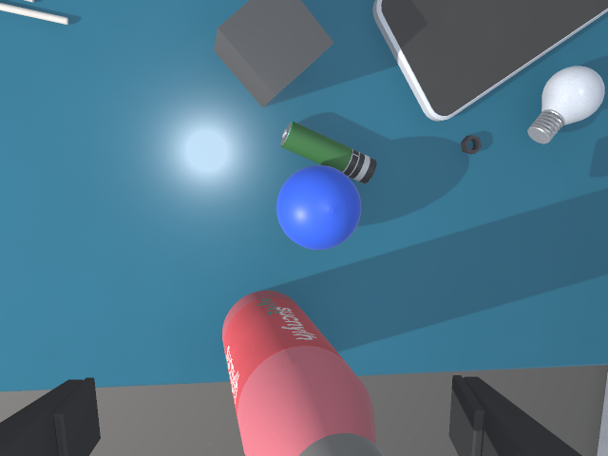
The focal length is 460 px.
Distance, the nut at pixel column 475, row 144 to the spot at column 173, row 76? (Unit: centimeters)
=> The distance is about 17.1 cm.
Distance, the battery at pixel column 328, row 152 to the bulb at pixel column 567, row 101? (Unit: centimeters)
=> The distance is about 13.7 cm.
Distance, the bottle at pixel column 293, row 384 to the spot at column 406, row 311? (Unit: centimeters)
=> The distance is about 14.1 cm.
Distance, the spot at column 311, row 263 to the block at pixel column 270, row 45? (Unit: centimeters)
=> The distance is about 11.4 cm.
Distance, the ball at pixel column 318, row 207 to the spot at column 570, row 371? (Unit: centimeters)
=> The distance is about 138.7 cm.
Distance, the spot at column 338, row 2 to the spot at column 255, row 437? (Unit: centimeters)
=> The distance is about 21.1 cm.
